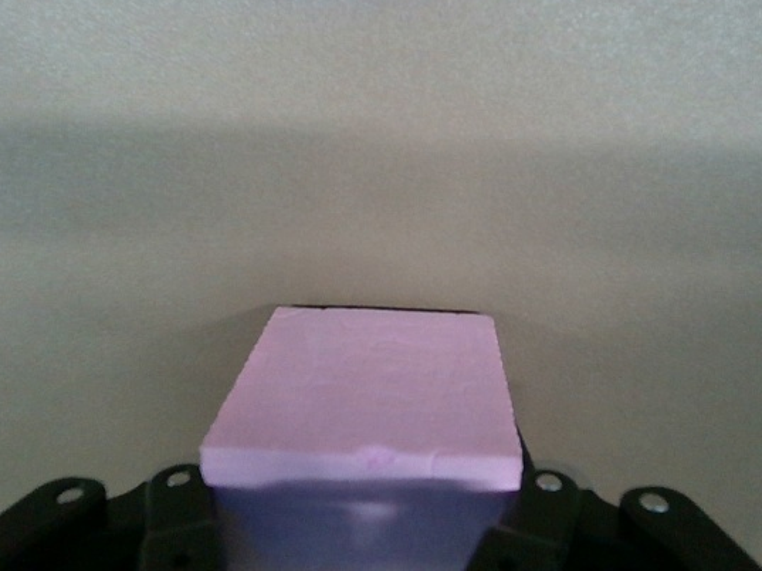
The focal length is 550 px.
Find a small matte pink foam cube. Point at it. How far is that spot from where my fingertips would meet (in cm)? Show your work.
Where the fingertips would meet: pixel (378, 444), depth ≈ 16.4 cm
Small matte pink foam cube: pixel (366, 425), depth ≈ 11.1 cm
Ahead = object depth − fingertip depth = 11.1 − 16.4 = -5.3 cm
Right of the fingertips ≈ 0.1 cm
Down from the fingertips ≈ -2.4 cm
Total distance = √(ahead² + right² + down²) = √((-5.3)² + 0.1² + (-2.4)²) = 5.8 cm
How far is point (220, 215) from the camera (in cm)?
15.5
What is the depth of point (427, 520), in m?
0.108
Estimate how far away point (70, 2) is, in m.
0.140
